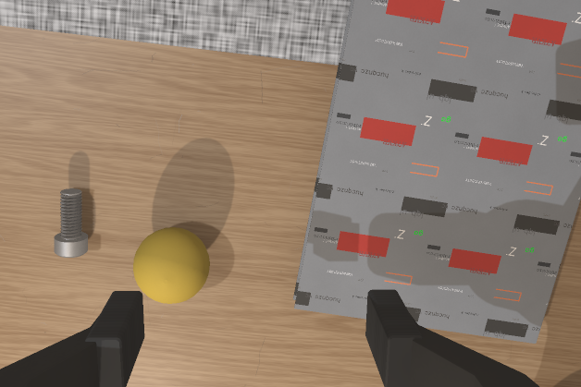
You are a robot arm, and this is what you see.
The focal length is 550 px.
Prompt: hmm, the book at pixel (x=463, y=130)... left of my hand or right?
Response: From the hand's current position, the book at pixel (x=463, y=130) is to the right.

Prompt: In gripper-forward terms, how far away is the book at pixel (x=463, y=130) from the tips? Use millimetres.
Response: Projected onto the approach axis, the distance from the fingertips to the book at pixel (x=463, y=130) comes to 136 mm.

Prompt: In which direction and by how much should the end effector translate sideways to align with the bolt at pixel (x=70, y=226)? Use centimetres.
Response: Measured sideways from the fingers, the position of the bolt at pixel (x=70, y=226) is 10.6 cm to the left.

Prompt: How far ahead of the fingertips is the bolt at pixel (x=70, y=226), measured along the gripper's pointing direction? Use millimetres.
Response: Moving straight along its axis, the tool tip reaches the level of the bolt at pixel (x=70, y=226) after 136 mm.

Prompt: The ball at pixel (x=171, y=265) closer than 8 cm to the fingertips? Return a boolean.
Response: false

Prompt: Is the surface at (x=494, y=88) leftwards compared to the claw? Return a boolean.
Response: false

